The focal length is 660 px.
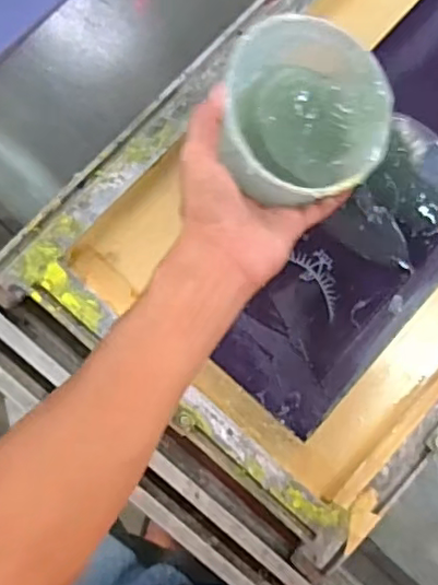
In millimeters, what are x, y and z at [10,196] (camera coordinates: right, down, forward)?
(-185, -84, 627)

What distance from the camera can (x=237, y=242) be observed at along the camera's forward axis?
435 millimetres

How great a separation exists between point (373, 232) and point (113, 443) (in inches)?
14.32

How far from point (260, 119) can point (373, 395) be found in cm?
29.9

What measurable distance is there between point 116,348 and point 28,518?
107mm

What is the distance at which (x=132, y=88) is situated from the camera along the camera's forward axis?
639 millimetres

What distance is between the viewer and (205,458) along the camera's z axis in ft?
2.003

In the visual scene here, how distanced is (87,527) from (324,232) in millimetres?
369

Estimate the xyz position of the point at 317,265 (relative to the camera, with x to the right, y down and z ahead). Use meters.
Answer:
(0.096, -0.025, 0.639)

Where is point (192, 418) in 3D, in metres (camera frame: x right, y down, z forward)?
(-0.023, 0.115, 0.594)

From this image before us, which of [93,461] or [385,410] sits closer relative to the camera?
[93,461]

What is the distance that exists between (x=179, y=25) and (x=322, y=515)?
1.563ft

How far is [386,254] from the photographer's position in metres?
0.648

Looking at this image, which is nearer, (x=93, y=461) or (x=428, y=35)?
(x=93, y=461)

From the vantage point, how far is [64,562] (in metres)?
0.367

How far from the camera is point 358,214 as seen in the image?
642mm

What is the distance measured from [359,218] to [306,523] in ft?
0.971

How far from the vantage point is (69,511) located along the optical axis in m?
0.371

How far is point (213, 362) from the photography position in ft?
2.055

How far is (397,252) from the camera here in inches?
25.54
